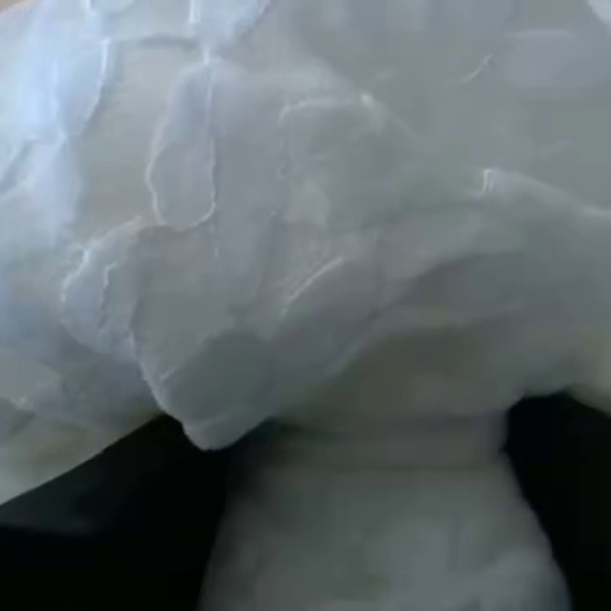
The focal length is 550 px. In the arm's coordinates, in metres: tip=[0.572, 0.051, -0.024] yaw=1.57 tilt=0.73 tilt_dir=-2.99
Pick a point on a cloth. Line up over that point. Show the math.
Cloth: at (325, 255)
Going straight down, the gripper lands at: (362, 408)
Error right in the picture ≈ -0.003 m
Error up in the picture ≈ 0.012 m
Picture right, in the arm's axes = (cos(yaw), sin(yaw)) = (cos(1.57), sin(1.57)) = (0.001, 1.000)
Picture up, in the arm's axes = (-sin(yaw), cos(yaw)) = (-1.000, 0.001)
Move = error right * picture right + error up * picture up = -0.003 * (0.001, 1.000) + 0.012 * (-1.000, 0.001) = (-0.012, -0.003) m
Target = tip + move = (0.572, 0.051) + (-0.012, -0.003) = (0.560, 0.048) m
Distance to move = sqrt((-0.012)^2 + (-0.003)^2) = 0.012 m
Lined up to begin with (within 0.02 m)? 0.012 < 0.02, so yes
